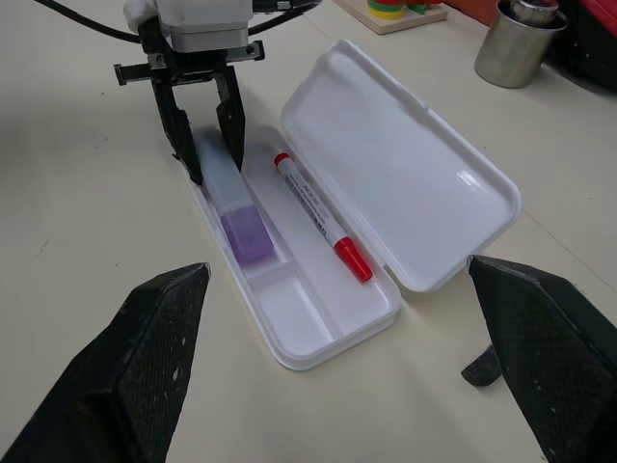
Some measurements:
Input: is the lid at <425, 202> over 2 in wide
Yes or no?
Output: Yes.
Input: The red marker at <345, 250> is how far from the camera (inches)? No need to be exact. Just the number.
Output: 10
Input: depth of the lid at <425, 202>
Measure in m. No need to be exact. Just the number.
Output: 0.24
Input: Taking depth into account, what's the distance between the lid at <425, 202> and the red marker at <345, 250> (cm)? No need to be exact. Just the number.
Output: 6
